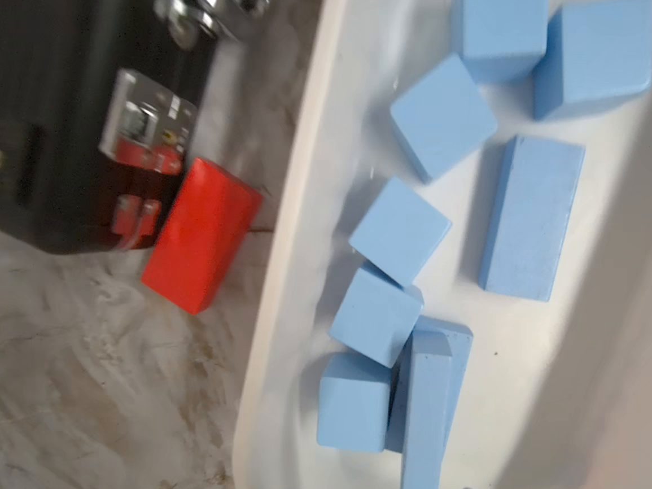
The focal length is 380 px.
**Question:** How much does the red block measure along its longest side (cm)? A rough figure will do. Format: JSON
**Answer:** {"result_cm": 6}

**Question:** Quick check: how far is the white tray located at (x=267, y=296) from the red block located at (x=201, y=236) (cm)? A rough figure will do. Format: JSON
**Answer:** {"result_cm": 7}

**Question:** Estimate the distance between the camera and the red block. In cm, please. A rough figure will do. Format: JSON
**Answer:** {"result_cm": 17}

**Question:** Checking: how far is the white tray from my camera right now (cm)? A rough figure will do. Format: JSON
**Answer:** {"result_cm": 12}

